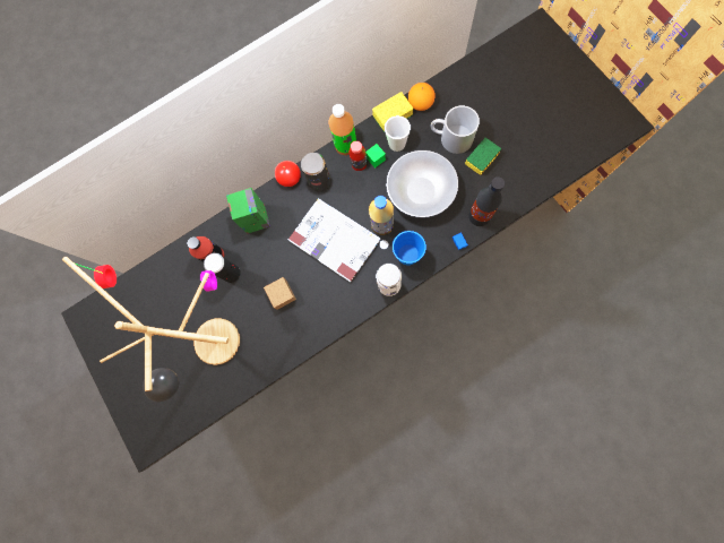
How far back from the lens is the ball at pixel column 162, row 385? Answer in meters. Roughly 0.87 metres.
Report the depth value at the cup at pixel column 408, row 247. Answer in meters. Its depth is about 1.26 metres.
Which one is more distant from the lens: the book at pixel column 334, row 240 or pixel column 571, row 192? Pixel column 571, row 192, it's more distant.
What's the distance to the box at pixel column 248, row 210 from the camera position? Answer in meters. Roughly 1.18 metres from the viewpoint.
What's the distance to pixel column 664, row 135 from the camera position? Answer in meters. Depth: 2.00 metres.
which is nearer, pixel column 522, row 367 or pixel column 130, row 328 Pixel column 130, row 328, it seems.
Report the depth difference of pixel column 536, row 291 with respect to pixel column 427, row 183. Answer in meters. It's 0.60 metres farther away.
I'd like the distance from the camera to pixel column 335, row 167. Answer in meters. The camera is 1.33 metres from pixel column 335, row 167.
